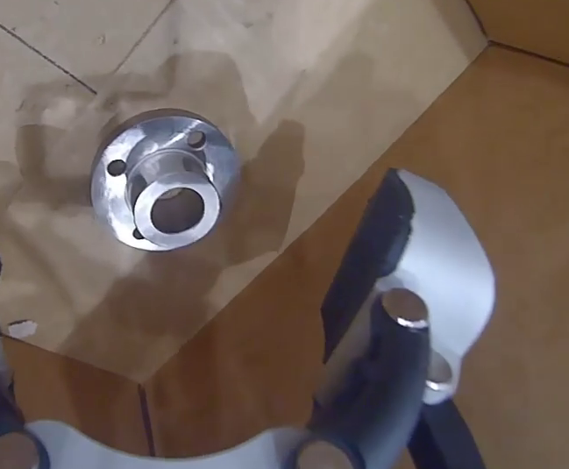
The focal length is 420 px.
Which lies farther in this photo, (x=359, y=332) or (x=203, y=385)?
(x=203, y=385)

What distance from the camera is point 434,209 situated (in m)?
0.10

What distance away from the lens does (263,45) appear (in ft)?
0.46

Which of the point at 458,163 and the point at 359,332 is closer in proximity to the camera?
the point at 359,332

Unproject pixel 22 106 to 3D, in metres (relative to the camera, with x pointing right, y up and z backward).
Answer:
(-0.082, 0.040, -0.115)

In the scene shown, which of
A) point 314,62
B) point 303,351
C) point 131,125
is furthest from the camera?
point 303,351

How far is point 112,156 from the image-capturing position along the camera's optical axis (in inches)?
5.04

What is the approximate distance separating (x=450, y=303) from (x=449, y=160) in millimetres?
97

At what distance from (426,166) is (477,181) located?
2.1cm

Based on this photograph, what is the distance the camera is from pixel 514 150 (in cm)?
16.1

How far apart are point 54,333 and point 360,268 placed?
14.3cm

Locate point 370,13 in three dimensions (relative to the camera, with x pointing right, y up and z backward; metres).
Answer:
(0.031, 0.078, -0.151)

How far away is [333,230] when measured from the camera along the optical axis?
0.19m

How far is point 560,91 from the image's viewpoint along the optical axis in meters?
0.16

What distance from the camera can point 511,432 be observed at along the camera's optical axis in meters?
0.13

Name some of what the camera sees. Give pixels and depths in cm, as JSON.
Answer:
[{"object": "metal flange", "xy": [163, 190], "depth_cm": 12.8}]

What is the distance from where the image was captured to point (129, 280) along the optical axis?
17.5 centimetres
